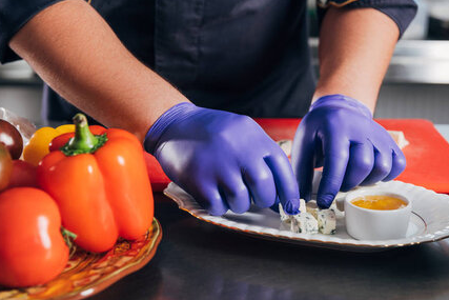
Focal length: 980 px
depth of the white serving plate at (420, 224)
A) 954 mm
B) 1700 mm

A

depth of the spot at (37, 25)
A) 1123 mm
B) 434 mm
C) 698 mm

A

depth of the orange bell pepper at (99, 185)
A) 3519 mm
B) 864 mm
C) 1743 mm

B

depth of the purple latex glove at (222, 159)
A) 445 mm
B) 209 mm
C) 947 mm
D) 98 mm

C

